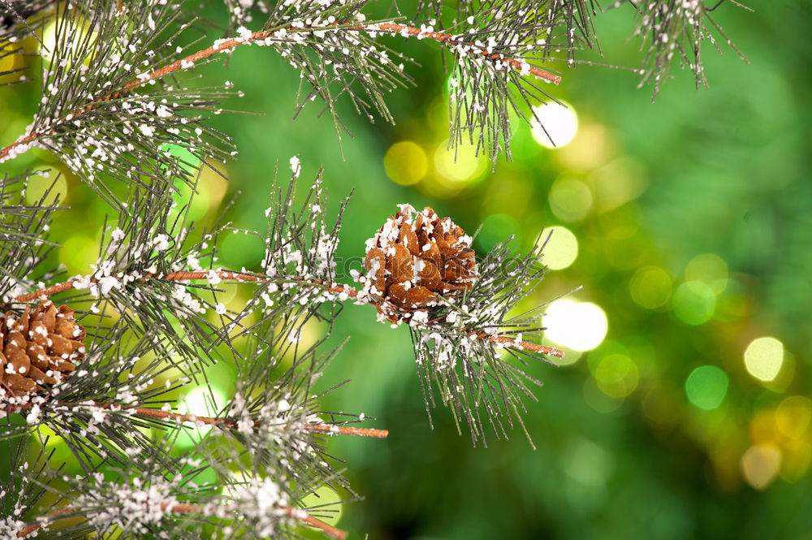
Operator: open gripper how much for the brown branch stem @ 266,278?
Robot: About 0.005 m, judging by the image.
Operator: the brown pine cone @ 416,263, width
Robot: 0.045 m wide.
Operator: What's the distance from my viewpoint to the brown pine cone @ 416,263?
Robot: Estimated at 0.343 m.
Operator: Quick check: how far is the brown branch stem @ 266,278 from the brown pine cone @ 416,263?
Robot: About 0.060 m apart.
